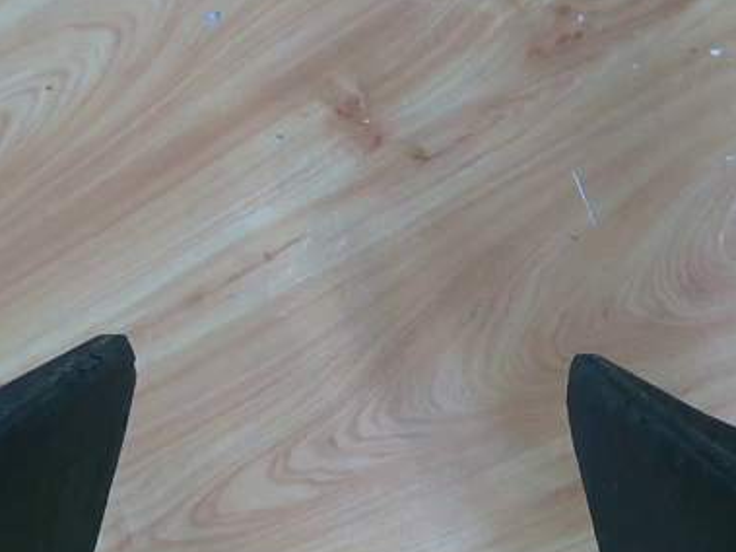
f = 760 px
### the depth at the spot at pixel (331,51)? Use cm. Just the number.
31.6

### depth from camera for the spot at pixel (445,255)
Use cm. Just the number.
30.4

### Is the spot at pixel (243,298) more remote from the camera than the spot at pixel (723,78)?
yes

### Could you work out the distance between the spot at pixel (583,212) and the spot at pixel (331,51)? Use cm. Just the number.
12.3

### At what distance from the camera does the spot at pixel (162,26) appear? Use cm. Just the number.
33.5

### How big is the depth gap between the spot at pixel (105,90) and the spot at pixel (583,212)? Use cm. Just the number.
4.8

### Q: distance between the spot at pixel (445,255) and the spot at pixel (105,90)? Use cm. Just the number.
17.2

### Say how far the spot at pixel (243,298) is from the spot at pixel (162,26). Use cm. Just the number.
12.8

